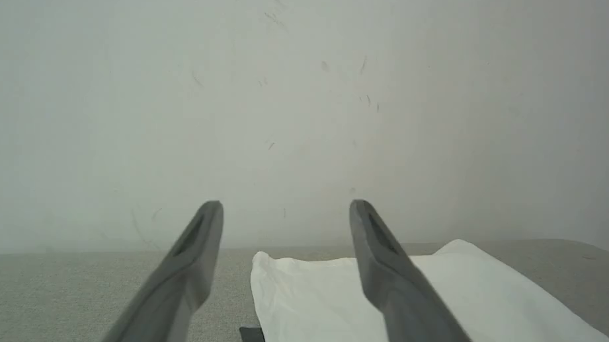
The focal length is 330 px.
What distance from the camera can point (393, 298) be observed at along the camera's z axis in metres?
0.073

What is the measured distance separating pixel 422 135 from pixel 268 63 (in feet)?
0.980

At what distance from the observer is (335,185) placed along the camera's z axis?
59.7 cm

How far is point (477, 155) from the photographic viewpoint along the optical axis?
620 millimetres

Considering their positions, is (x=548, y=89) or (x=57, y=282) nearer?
(x=57, y=282)

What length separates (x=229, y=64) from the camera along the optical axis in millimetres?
493

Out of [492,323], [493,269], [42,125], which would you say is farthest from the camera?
[42,125]

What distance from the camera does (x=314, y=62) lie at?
0.511m

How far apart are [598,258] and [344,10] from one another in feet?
1.804

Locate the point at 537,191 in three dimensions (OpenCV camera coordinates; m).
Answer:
(0.483, 0.043, 0.676)

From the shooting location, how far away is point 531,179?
662 millimetres

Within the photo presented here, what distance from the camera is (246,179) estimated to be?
1.862 feet

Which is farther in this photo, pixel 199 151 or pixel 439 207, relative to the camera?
pixel 439 207

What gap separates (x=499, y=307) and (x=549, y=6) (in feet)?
1.671

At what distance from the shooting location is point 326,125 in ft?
1.813

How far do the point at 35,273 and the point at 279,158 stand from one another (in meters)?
0.367

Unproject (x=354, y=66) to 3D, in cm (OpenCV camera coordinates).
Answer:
(7.9, -17.0, 52.3)

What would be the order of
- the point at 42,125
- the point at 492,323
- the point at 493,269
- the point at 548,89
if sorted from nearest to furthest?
the point at 492,323 → the point at 493,269 → the point at 42,125 → the point at 548,89

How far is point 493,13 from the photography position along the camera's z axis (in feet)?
1.729

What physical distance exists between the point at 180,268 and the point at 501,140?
67.8 cm

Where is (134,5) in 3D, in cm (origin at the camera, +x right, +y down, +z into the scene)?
(-24.2, -23.6, 44.5)

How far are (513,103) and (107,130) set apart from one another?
2.303 ft

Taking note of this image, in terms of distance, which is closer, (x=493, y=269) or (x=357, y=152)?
(x=493, y=269)
